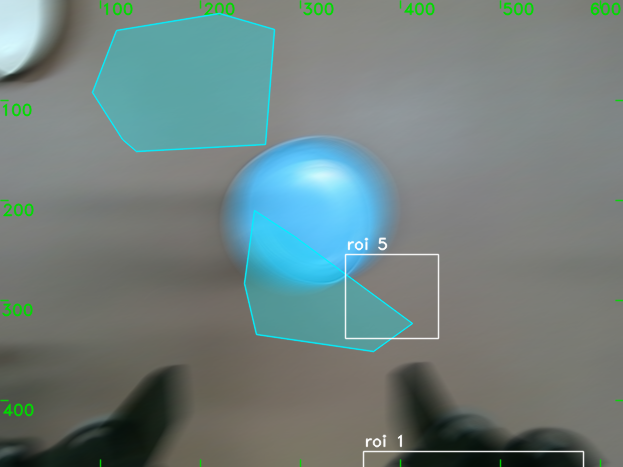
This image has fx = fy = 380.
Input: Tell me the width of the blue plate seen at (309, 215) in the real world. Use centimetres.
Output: About 19.9 cm.
